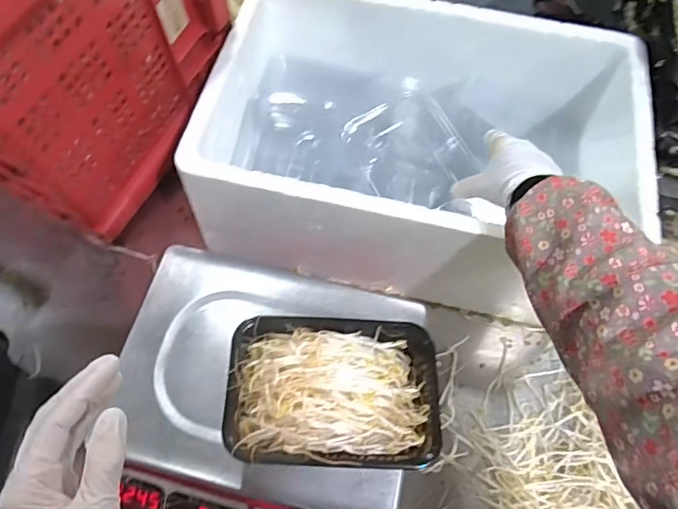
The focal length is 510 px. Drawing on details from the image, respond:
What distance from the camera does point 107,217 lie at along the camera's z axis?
0.637 meters

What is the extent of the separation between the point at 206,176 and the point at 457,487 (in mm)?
431

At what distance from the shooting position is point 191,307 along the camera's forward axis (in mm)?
540

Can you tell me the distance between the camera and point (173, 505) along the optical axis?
0.490 metres

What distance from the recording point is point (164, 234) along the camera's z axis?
67.7 cm

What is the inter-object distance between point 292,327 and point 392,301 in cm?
12.6

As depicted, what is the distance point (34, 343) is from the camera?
60.3 centimetres

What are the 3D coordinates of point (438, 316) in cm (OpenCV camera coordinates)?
(12.6, 7.8, 65.9)

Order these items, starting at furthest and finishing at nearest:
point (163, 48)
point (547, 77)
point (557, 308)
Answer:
point (547, 77)
point (163, 48)
point (557, 308)

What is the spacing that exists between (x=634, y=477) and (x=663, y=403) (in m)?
0.047

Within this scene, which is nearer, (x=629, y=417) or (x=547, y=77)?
(x=629, y=417)

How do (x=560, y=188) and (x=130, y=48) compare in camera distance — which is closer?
(x=560, y=188)

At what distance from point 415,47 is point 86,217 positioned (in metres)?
0.471

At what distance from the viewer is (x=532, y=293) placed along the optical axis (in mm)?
425

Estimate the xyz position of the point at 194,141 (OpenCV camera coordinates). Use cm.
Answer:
(-14.7, -11.5, 50.4)

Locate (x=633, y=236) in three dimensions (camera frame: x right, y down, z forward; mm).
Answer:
(214, -14, 380)

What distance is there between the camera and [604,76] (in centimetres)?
62.9

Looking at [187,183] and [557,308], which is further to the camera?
[187,183]

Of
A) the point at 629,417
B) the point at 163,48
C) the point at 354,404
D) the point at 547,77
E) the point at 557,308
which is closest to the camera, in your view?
the point at 629,417

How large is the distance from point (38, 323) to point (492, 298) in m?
0.571

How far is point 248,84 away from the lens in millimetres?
632

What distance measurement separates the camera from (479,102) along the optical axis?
27.11 inches

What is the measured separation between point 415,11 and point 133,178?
1.372 ft
